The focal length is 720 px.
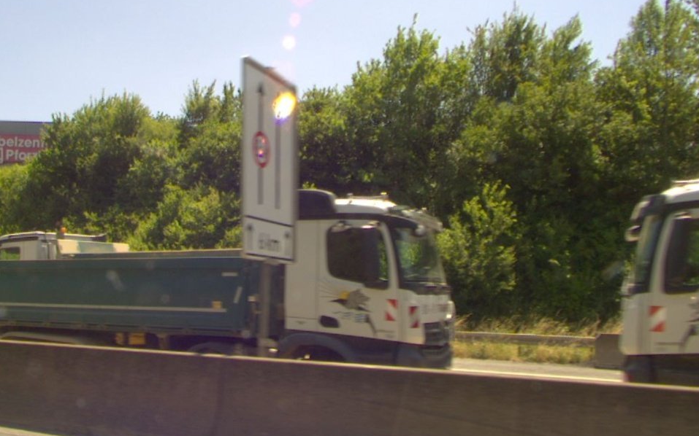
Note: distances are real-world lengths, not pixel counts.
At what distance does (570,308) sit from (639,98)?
11.9 meters

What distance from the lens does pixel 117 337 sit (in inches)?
454

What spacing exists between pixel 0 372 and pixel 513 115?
26.6 meters

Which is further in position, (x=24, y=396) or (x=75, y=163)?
(x=75, y=163)

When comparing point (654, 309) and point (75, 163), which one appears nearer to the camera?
point (654, 309)

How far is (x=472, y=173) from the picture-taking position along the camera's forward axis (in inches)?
1258

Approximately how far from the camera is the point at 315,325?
10.2 m

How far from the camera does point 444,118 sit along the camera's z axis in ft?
122

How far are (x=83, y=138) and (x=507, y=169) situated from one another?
1158 inches

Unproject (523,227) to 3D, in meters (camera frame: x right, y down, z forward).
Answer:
(6.33, 0.41, 28.50)

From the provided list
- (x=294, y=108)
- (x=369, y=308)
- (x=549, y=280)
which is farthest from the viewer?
(x=549, y=280)

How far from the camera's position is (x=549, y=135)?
102 ft

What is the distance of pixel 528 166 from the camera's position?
106 feet

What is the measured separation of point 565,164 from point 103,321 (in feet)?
73.6

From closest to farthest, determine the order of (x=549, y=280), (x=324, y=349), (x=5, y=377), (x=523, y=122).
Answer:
(x=5, y=377)
(x=324, y=349)
(x=549, y=280)
(x=523, y=122)

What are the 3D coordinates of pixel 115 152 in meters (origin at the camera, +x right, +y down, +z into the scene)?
(-14.93, -4.12, 44.51)

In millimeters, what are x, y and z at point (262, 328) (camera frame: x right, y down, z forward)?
(-1337, 1632, 10895)

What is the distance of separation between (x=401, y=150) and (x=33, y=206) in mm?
25590

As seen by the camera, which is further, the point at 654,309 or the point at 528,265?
the point at 528,265

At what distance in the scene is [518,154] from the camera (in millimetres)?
30861

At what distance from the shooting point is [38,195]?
46.7 metres

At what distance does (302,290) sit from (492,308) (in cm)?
1825

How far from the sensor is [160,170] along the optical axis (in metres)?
41.1
